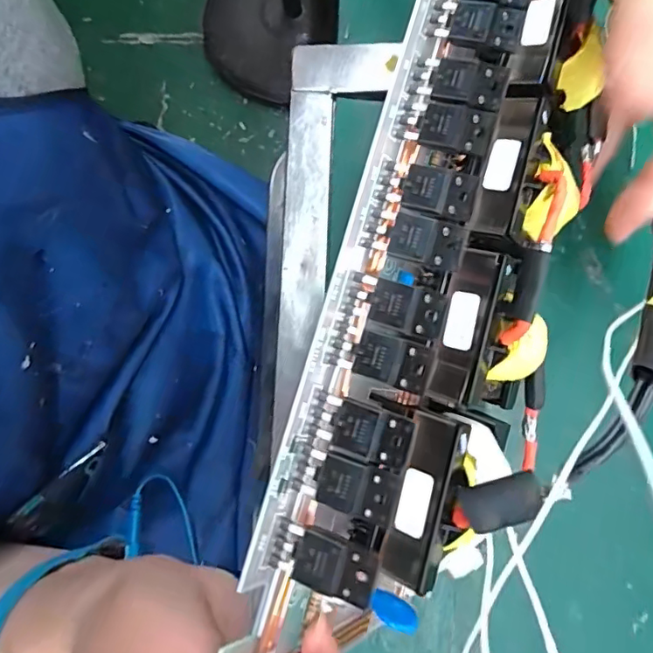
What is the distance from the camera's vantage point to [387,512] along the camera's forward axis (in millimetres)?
167

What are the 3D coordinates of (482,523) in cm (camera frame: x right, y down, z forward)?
(4.9, 5.8, 17.2)

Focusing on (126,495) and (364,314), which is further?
(126,495)

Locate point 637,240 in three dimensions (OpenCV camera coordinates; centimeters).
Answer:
(16.7, -4.7, 26.7)

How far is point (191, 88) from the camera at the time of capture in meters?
1.078

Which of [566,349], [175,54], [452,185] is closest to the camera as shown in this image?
[452,185]

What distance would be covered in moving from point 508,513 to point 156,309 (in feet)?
0.800

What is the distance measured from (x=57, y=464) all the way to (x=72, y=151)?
176 mm

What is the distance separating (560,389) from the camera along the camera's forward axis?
27.7 centimetres

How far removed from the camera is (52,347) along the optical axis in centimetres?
26.7

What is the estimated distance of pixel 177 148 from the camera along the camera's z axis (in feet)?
1.321

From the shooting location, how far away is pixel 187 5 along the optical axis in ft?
3.672

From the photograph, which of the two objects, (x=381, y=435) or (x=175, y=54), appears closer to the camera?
(x=381, y=435)

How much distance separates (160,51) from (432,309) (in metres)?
1.200

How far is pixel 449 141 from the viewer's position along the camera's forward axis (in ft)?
0.538

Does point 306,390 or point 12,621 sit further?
point 12,621

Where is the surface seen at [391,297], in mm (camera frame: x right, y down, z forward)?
(21, -11, 167)

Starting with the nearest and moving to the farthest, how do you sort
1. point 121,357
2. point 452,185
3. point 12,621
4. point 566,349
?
point 452,185 < point 12,621 < point 566,349 < point 121,357

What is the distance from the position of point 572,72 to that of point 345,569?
0.639 feet

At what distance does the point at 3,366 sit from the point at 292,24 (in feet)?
3.456

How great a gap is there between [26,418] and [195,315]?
0.445 feet

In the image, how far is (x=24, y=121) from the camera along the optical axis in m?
0.213

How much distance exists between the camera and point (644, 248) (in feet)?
0.877
